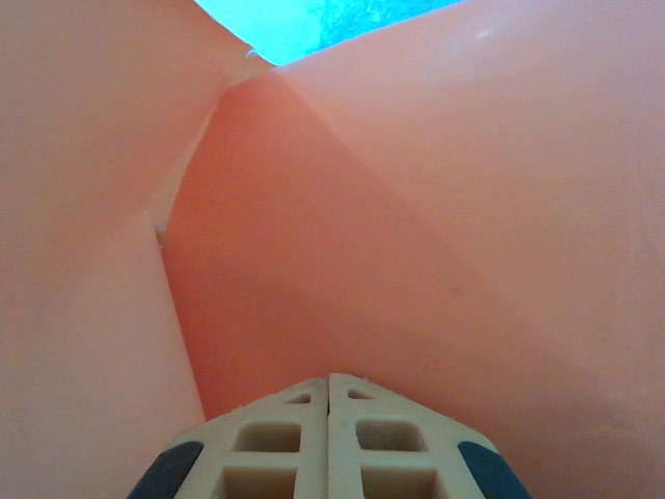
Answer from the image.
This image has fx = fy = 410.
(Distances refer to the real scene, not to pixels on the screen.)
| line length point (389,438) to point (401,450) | 0.3 centimetres |
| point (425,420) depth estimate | 7.0 centimetres |
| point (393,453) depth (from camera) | 6.1 centimetres |
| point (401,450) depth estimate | 7.3 centimetres |
